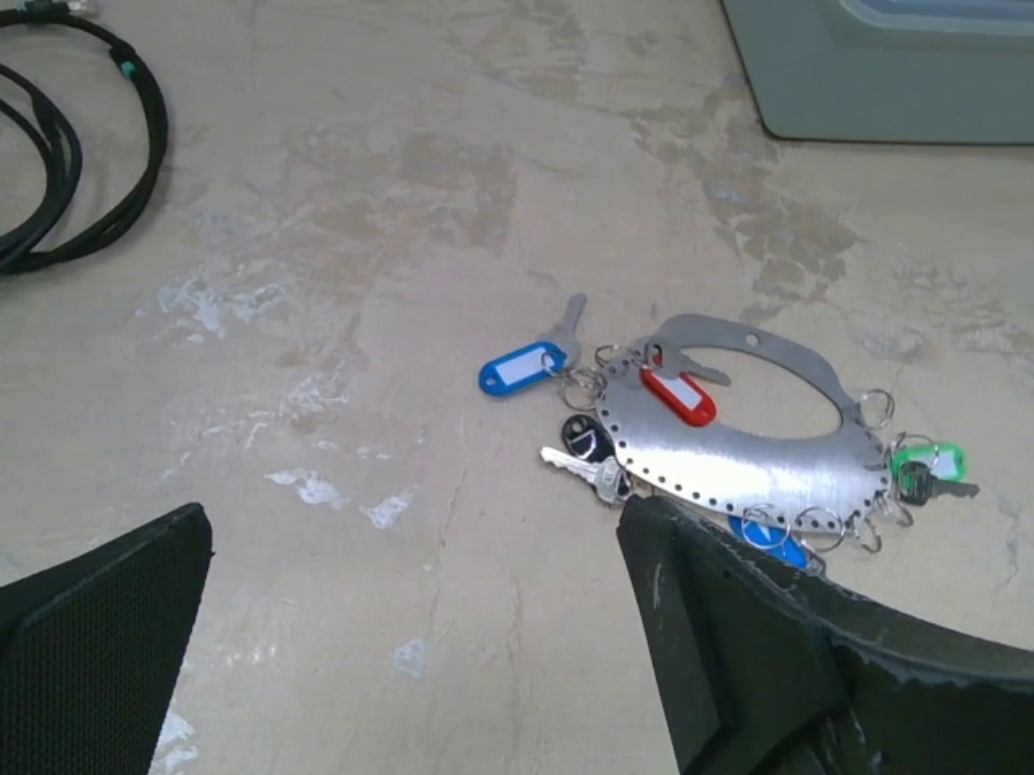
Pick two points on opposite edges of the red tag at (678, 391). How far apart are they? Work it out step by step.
True size: about 3.9 cm
Edges: (658, 373), (711, 420)
Size in the image = sqrt((711 - 658)^2 + (420 - 373)^2) = 71 px
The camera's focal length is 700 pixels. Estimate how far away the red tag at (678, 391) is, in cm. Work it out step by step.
Depth = focal length * true size / size in the image = 700 * 3.9 / 71 = 38.5 cm
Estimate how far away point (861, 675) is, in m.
0.07
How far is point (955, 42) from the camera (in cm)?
38.1
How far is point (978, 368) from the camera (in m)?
0.42
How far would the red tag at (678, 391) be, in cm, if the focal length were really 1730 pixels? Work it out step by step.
Depth = focal length * true size / size in the image = 1730 * 3.9 / 71 = 95.0 cm
